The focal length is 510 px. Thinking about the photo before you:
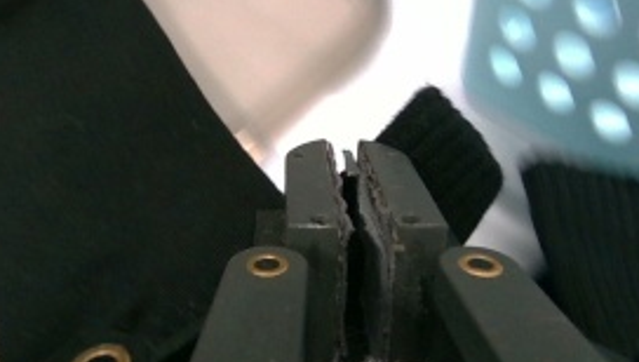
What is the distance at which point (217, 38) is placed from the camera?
18.4 centimetres

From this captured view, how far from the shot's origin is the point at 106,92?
169mm

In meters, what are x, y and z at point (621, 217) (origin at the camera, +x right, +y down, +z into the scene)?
(0.063, 0.007, 0.109)

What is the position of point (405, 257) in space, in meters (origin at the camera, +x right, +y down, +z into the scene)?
(0.013, 0.011, 0.078)

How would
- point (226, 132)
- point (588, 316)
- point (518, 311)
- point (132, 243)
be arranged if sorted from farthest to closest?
point (226, 132), point (132, 243), point (588, 316), point (518, 311)

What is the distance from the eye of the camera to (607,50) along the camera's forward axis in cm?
11.5

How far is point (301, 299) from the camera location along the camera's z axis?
65 millimetres

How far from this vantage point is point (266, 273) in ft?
0.23

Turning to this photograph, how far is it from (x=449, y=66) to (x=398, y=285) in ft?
0.37

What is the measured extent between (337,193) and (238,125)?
8.4cm

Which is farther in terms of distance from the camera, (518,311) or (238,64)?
(238,64)

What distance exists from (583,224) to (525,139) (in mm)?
52

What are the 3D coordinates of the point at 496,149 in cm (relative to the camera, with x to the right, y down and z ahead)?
(5.3, -1.0, 15.5)

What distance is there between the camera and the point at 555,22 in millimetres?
119

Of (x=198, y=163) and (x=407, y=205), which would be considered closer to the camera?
(x=407, y=205)

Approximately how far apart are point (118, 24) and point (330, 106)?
8.6 cm

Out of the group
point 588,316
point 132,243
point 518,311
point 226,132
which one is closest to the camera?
point 518,311

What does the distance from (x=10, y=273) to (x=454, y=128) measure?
4.73 inches

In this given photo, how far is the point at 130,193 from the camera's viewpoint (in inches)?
5.76

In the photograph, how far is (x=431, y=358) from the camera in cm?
7.9

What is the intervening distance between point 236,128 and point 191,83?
0.96 inches

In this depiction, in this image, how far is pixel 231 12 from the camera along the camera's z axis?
0.19m

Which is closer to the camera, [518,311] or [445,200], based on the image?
[518,311]
